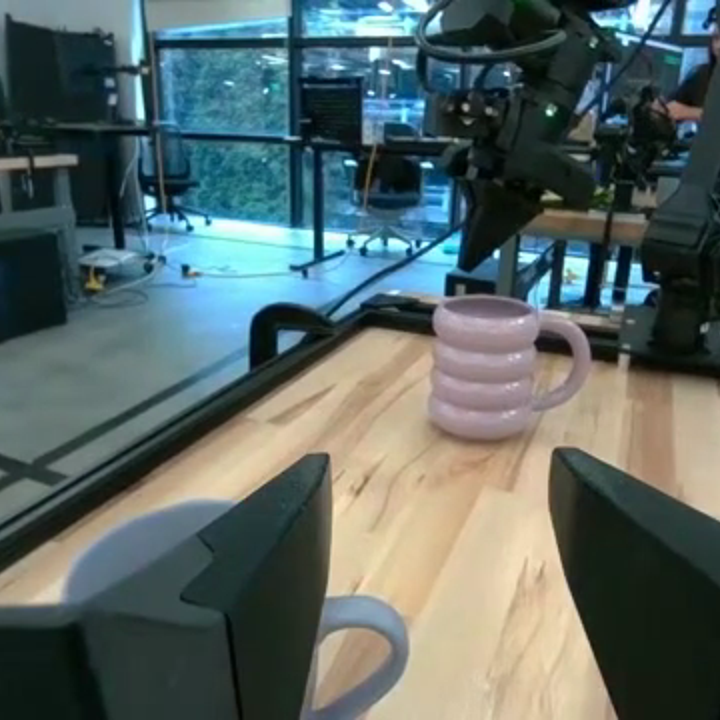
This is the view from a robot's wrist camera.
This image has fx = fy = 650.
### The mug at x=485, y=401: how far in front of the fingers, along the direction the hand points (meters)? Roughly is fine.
0.38

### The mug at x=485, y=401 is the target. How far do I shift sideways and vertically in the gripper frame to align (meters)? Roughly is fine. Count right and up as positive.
(+0.07, -0.15)

